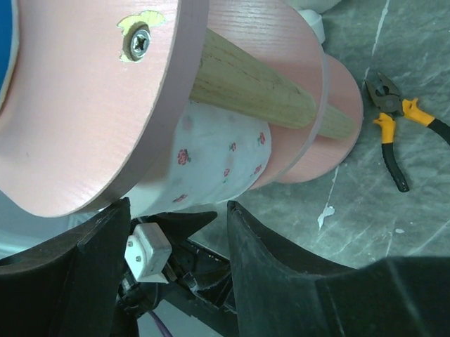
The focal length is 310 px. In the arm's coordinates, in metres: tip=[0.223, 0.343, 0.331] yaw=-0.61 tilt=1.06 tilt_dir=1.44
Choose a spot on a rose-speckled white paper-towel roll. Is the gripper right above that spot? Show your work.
Rose-speckled white paper-towel roll: at (208, 168)
Spot straight below the gripper: (342, 183)
Offset right in the picture ~ -0.012 m
Offset up in the picture ~ 0.019 m
Picture right, in the arm's axes = (cos(yaw), sin(yaw)) = (cos(-0.61), sin(-0.61)) = (0.820, -0.573)
Picture up, in the arm's axes = (-sin(yaw), cos(yaw)) = (0.573, 0.820)
Move = offset right * picture right + offset up * picture up = -0.012 * (0.820, -0.573) + 0.019 * (0.573, 0.820) = (0.001, 0.022) m
New position = tip + move = (0.223, 0.343) + (0.001, 0.022) = (0.224, 0.365) m
Distance to move = sqrt(0.001**2 + 0.022**2) = 0.022 m
Lined up (within 0.02 m)? 0.022 >= 0.02, so no
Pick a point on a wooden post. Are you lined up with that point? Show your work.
Wooden post: at (239, 86)
Spot straight below the gripper: (342, 183)
Offset right in the picture ~ 0.025 m, after correcting for the viewing angle (in raw pixels, the point is left of the landing spot)
Offset up in the picture ~ 0.058 m
Picture right, in the arm's axes = (cos(yaw), sin(yaw)) = (cos(-0.61), sin(-0.61)) = (0.820, -0.573)
Picture up, in the arm's axes = (-sin(yaw), cos(yaw)) = (0.573, 0.820)
Move = offset right * picture right + offset up * picture up = 0.025 * (0.820, -0.573) + 0.058 * (0.573, 0.820) = (0.054, 0.033) m
New position = tip + move = (0.223, 0.343) + (0.054, 0.033) = (0.277, 0.376) m
Distance to move = sqrt(0.054**2 + 0.033**2) = 0.063 m
Lined up (within 0.02 m)? 0.063 >= 0.02, so no
